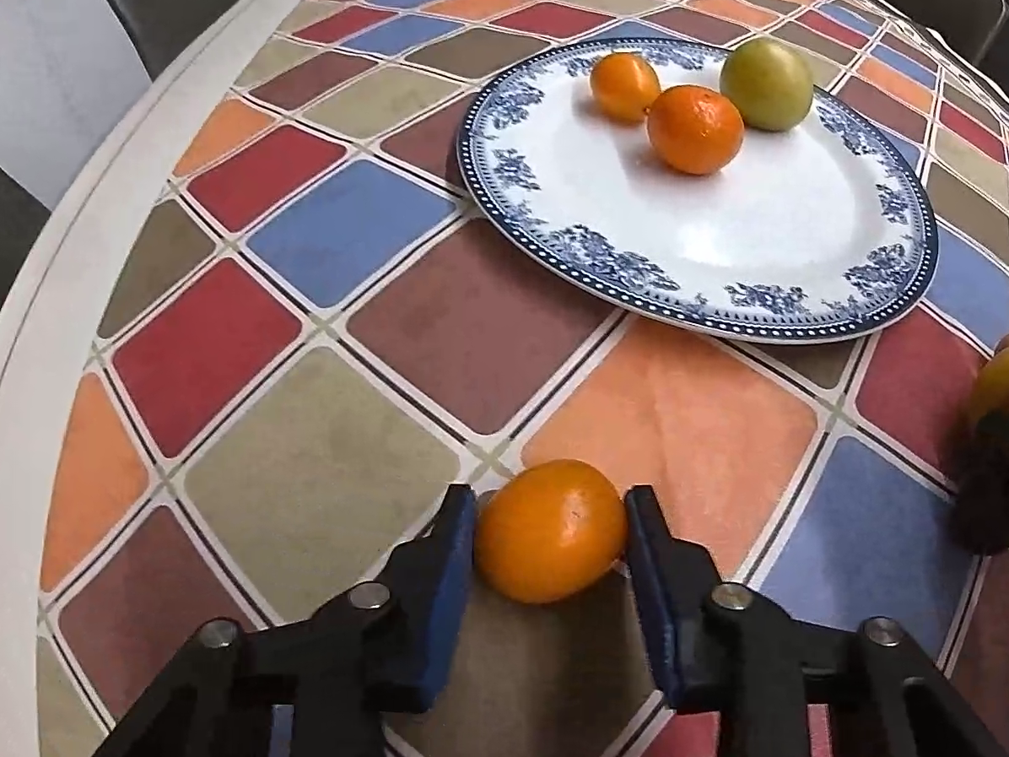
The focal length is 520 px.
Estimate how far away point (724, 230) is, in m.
0.18
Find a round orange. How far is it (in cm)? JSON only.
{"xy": [553, 532], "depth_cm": 10.4}
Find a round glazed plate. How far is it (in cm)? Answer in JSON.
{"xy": [815, 238], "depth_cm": 18.5}
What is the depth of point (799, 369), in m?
0.16
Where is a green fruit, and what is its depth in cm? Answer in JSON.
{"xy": [768, 82], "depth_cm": 20.3}
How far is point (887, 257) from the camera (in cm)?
17.2
